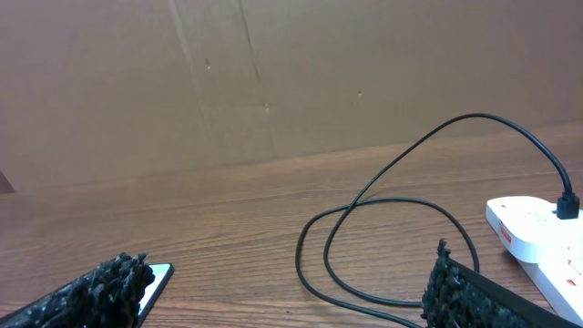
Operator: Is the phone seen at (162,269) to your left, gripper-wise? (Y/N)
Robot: Y
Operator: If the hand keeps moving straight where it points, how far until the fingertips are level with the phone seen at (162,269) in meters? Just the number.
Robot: 0.224
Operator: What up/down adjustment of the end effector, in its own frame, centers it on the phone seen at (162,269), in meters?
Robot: down: 0.220
